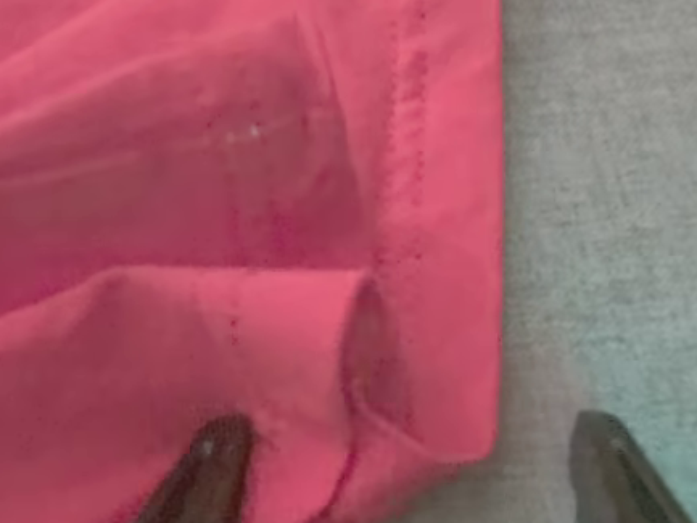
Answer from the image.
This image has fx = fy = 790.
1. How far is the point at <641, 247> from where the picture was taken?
11.6cm
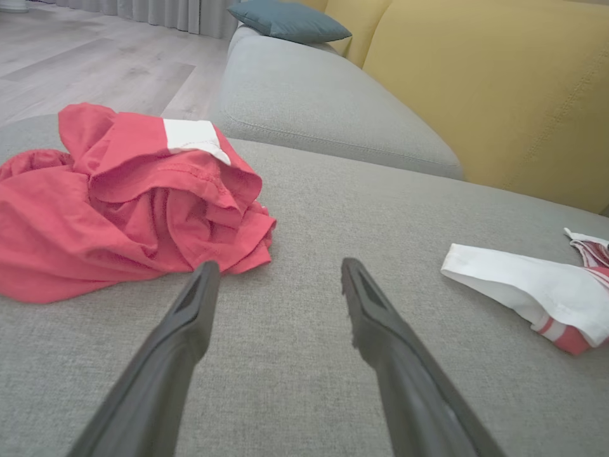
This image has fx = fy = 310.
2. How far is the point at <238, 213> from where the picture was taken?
19.4cm
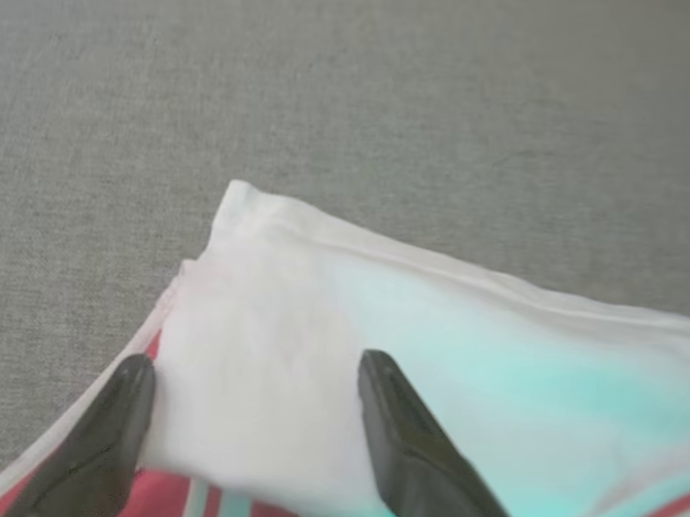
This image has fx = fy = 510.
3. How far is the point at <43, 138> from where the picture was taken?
14.4cm
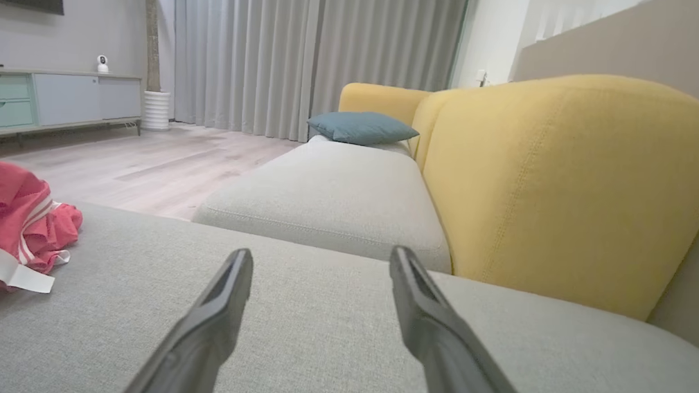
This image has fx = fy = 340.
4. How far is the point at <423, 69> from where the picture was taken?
364.9cm
